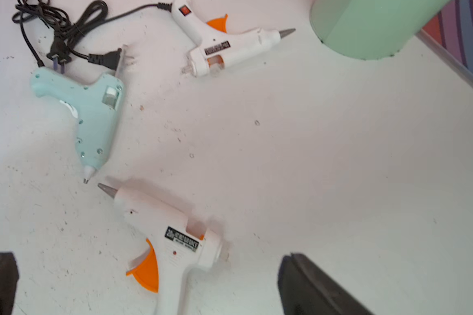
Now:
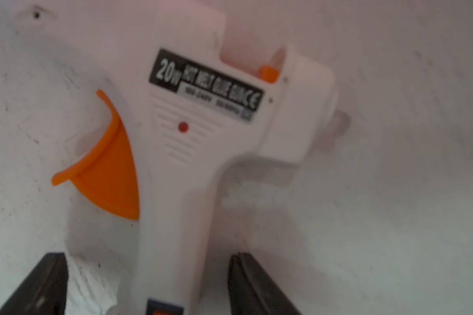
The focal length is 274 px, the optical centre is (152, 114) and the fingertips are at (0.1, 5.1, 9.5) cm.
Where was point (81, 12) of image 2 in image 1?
[144, 211]
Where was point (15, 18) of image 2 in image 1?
[123, 212]
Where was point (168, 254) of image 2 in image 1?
[168, 302]
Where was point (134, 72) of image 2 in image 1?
[160, 233]
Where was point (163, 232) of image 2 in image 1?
[167, 293]
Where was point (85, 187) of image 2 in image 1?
[136, 278]
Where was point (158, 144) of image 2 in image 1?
[166, 259]
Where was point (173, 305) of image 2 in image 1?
out of view
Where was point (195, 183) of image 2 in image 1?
[178, 274]
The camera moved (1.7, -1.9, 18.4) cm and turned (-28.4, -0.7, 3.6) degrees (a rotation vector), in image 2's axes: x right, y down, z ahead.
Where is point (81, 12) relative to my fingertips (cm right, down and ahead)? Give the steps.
Match in image 1: (144, 211)
Lens distortion: small
Corrected for the turn = (144, 211) rotated by (28.4, 0.7, -3.6) degrees = (149, 71)
Parallax in x = 149 − 81 = 68 px
Pixels from centre = 149 − 152 = -3 px
Depth = (focal length × move right − pixels from centre × move ahead) / parallax = (274 × 1.7 − (-3) × 18.4) / 68 = (465.8 − (-55.2)) / 68 = 521 / 68 = 7.7 cm
Right of the camera ≈ -2.0 cm
Down from the camera ≈ -2.7 cm
From the fingertips = (right, down, depth) − fingertips = (-2.0, -2.7, 7.7) − (0.1, 5.1, 9.5) = (-2.1, -7.8, -1.8) cm
Between the fingers? no
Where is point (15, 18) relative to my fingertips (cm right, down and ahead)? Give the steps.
Match in image 1: (123, 212)
Lens distortion: small
Corrected for the turn = (123, 212) rotated by (28.4, 0.7, -3.6) degrees = (129, 73)
Parallax in x = 129 − 15 = 114 px
Pixels from centre = 129 − 152 = -23 px
Depth = (focal length × move right − pixels from centre × move ahead) / parallax = (274 × 1.7 − (-23) × 18.4) / 114 = (465.8 − (-423.2)) / 114 = 889 / 114 = 7.8 cm
Right of the camera = (x − centre x) × depth / focal length = (15 − 152) × 7.8 / 274 = -3.9 cm
Down from the camera = (y − centre y) × depth / focal length = (18 − 114) × 7.8 / 274 = -2.7 cm
From the fingertips = (right, down, depth) − fingertips = (-3.9, -2.7, 7.8) − (0.1, 5.1, 9.5) = (-4.0, -7.8, -1.7) cm
Between the fingers? no
